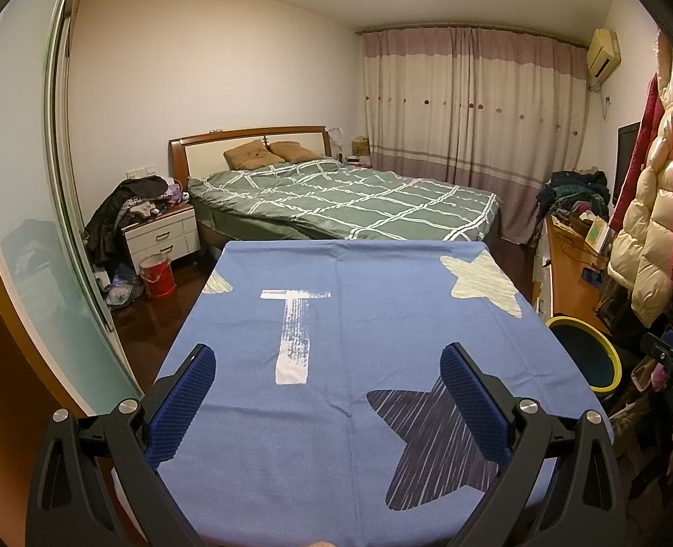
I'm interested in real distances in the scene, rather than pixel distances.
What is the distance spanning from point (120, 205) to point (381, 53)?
345.1 centimetres

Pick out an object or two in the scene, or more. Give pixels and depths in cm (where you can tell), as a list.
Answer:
- bin (586, 335)
- red bucket (158, 274): 158.2 cm
- green checked cover (350, 199): 167.2 cm

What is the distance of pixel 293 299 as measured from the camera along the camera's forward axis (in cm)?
45.7

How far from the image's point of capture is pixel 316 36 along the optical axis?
242.3 cm

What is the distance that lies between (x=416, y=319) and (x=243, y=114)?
8.636 ft

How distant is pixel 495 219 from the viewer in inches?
70.79

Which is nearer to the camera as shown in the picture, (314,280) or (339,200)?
(314,280)

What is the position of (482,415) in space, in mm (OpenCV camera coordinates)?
(49, 47, 74)

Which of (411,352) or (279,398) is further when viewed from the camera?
(411,352)

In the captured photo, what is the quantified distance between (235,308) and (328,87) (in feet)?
11.091

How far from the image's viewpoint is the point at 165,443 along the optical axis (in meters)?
0.061

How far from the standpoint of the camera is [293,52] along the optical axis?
2.317 m

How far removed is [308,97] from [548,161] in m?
2.771

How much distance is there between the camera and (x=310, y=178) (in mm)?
2192

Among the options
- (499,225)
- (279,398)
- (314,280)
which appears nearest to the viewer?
(279,398)

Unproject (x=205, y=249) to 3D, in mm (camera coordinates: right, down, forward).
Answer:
(-1023, -185, 1999)

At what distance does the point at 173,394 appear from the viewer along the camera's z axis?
0.240 ft

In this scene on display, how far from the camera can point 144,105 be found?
59.53 inches
